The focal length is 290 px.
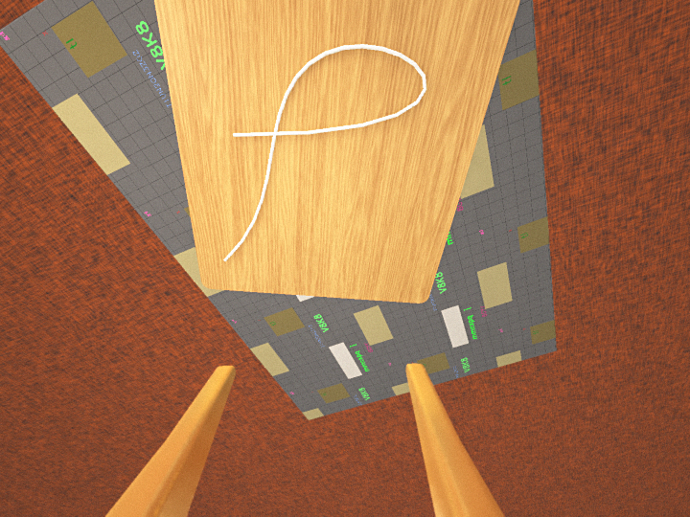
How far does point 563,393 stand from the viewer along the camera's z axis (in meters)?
1.630

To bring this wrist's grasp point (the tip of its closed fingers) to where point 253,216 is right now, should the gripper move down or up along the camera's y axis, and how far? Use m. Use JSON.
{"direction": "up", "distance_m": 0.102}

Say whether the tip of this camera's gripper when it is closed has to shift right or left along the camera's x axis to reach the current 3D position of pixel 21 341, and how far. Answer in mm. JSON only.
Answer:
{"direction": "left", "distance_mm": 1491}

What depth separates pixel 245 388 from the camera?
60.44 inches

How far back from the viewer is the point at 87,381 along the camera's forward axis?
1.478m

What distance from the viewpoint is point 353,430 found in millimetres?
1753

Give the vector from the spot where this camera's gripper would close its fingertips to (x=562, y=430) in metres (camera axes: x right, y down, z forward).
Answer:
(1.380, 1.042, 1.699)

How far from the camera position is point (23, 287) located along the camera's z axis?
1.189 meters

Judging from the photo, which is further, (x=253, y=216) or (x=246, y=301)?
(x=246, y=301)

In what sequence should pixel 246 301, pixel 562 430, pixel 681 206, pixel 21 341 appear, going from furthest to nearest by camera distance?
pixel 562 430
pixel 21 341
pixel 681 206
pixel 246 301

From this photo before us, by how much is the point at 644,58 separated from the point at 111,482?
347.8 cm

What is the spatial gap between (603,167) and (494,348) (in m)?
0.920

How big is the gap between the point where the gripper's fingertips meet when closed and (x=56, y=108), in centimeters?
44.6

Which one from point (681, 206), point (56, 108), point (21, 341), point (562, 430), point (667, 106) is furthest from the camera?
point (562, 430)

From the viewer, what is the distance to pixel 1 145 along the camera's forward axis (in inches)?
36.30

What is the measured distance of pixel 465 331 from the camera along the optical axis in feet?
1.702

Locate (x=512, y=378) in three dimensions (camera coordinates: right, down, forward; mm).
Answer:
(905, 651, 1553)

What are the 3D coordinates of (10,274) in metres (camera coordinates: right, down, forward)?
(-1.349, 0.064, 1.156)

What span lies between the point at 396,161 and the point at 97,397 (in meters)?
2.023

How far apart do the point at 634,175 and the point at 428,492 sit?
2.410 meters

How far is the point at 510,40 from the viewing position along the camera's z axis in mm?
310

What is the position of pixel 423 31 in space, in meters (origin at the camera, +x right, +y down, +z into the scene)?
(0.083, -0.241, 0.304)

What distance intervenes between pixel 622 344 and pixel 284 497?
7.910 ft

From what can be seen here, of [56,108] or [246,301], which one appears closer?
[56,108]

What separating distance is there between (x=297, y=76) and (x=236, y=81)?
0.070 meters

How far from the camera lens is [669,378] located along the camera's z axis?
1.588 meters
